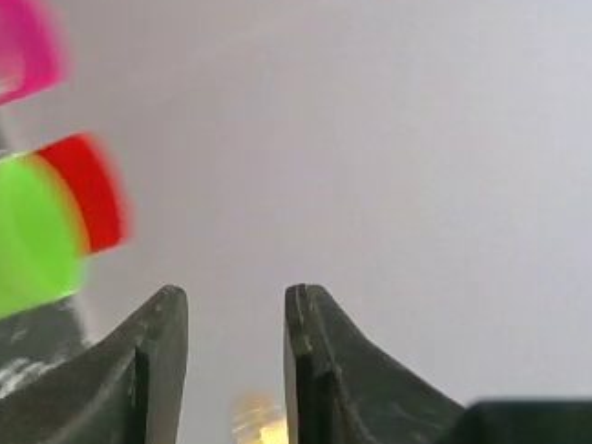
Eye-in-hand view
The distance from the camera to the spot at (382, 262) is 29.0 inches.
Relative to the camera, the spot at (147, 285) sits at a depth of 30.2 inches.
The spot at (75, 265) sits 16.4 inches from the camera.
Measured point to point, the spot at (519, 390) and the spot at (75, 265) are 20.0 inches apart.
The z-distance from the camera to the spot at (519, 390) is 29.3 inches.
The straight-line distance between the spot at (408, 196) and the spot at (324, 11) is 7.9 inches.
The distance between the lens and the spot at (324, 11) is 27.8 inches.
